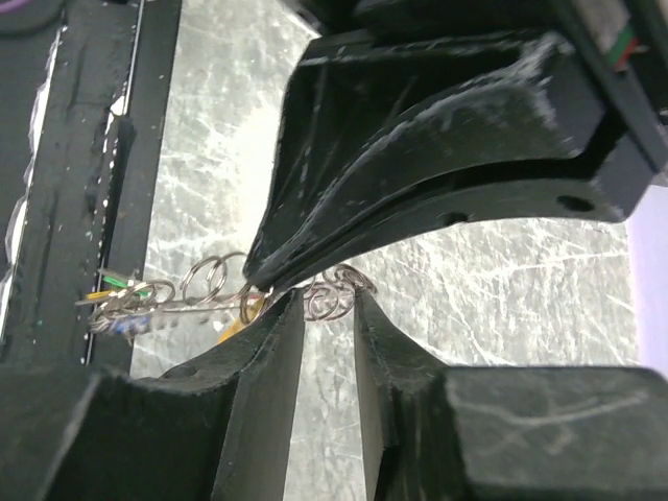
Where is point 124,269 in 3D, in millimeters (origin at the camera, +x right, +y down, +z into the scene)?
(-202, 20, 380)

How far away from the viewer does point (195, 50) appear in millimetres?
440

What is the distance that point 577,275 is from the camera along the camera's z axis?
23.88 inches

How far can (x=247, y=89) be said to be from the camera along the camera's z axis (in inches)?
17.91

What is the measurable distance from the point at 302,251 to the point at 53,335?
323 millimetres

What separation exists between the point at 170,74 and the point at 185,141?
0.08m

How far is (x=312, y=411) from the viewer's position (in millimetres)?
420

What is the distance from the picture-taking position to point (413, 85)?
0.10 meters

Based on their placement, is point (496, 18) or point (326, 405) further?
point (326, 405)

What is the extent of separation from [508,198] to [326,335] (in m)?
0.36

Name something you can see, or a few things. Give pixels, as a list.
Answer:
- keys [117,297]

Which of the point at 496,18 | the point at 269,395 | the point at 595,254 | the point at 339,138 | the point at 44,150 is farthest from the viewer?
the point at 595,254

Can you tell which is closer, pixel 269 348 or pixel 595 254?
pixel 269 348

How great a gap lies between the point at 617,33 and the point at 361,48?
0.197ft

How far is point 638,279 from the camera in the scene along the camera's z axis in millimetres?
654

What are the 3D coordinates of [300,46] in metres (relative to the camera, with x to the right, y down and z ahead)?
(-0.050, -0.243, 0.490)

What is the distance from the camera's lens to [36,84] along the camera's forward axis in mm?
371

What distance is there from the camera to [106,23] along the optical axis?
0.41 metres
